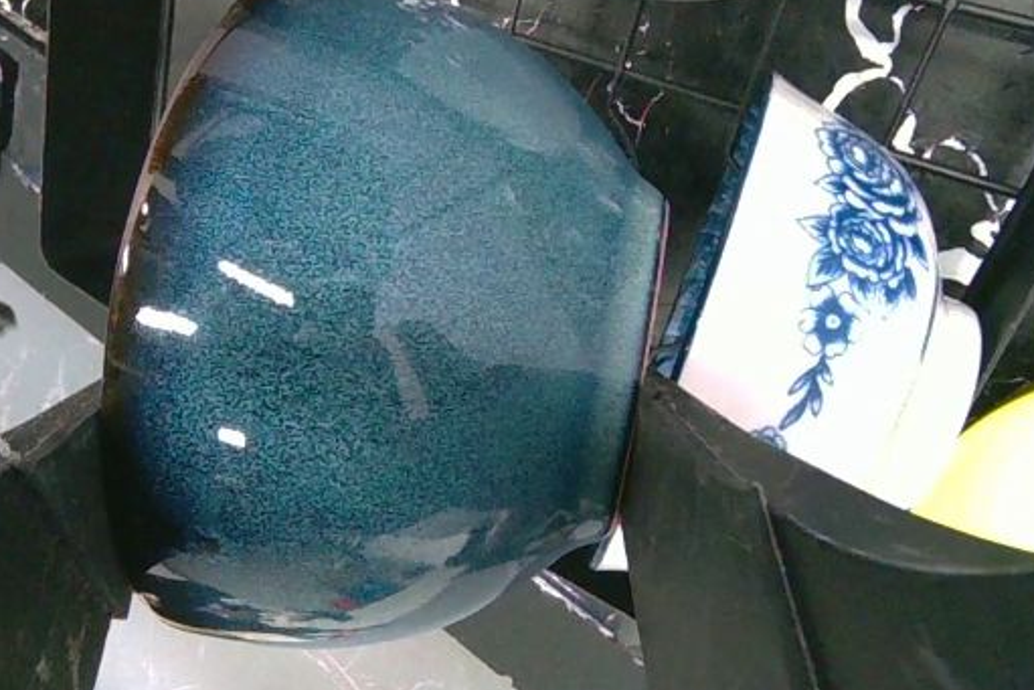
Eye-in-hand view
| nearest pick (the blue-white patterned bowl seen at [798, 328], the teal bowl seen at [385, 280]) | teal bowl |
